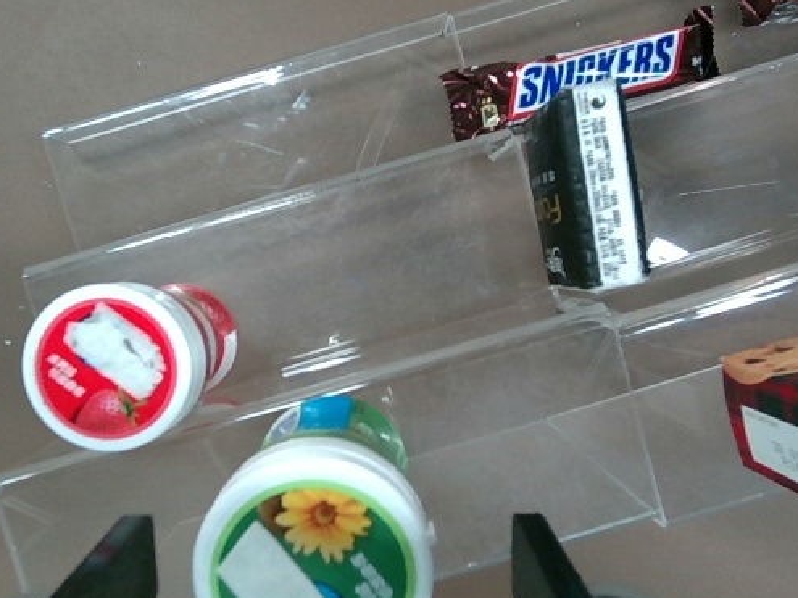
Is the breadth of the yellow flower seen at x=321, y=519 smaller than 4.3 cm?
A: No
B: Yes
B: Yes
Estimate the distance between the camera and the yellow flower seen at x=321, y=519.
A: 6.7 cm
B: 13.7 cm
B: 13.7 cm
